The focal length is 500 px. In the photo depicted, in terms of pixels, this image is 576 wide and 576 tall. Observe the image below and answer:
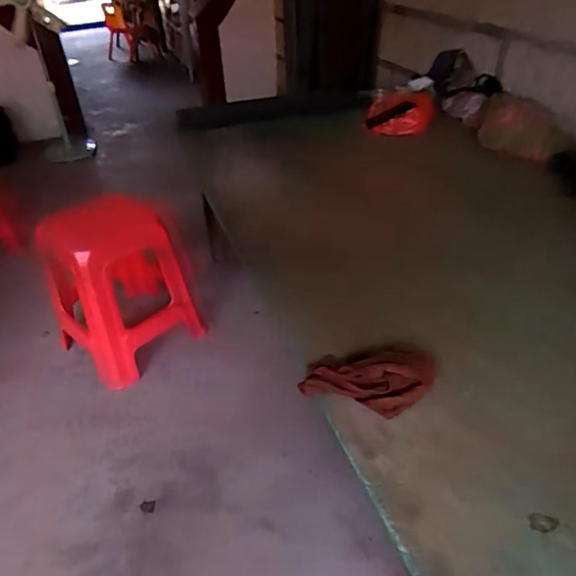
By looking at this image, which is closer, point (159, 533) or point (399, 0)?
point (159, 533)

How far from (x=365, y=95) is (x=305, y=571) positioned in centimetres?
162.0

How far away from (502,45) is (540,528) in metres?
1.757

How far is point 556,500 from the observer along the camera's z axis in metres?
0.593

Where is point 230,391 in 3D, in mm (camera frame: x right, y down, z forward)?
(-168, 300, 1446)

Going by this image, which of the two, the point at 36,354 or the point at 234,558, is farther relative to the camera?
the point at 36,354

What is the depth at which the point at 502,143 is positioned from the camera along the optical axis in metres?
1.524

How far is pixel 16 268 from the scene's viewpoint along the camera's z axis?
1869 millimetres

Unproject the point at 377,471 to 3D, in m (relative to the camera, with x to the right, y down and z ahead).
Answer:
(0.112, 0.228, 0.626)

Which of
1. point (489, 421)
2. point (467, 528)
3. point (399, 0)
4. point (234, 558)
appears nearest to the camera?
point (467, 528)

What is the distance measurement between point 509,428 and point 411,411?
133 millimetres

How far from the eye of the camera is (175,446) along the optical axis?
4.366ft

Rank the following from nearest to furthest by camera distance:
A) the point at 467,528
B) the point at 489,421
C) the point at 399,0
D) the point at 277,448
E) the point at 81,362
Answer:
the point at 467,528 → the point at 489,421 → the point at 277,448 → the point at 81,362 → the point at 399,0

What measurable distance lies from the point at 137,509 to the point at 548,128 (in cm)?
151.0

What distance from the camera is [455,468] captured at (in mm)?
625

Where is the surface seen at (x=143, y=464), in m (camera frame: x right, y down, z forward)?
(-0.375, 0.459, 1.289)

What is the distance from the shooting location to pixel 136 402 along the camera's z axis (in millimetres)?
1449

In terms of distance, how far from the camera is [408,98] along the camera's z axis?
5.418 feet

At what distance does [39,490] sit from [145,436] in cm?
28.2

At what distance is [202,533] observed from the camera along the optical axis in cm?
114.1

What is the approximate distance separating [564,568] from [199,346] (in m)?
1.194

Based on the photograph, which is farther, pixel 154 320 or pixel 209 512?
pixel 154 320

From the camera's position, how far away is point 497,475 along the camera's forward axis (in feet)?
2.032
